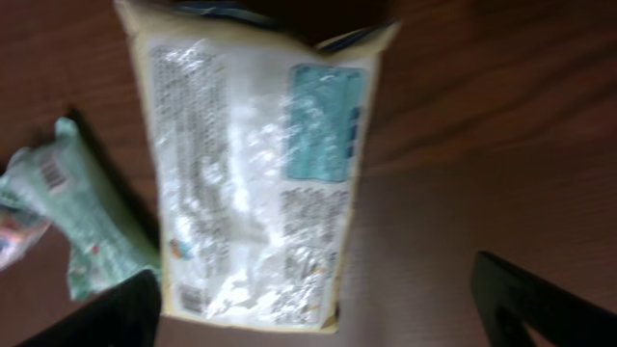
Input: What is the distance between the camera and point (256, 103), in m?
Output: About 0.147m.
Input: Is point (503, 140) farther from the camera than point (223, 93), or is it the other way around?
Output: I think point (503, 140).
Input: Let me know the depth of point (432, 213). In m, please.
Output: Maybe 0.207m.
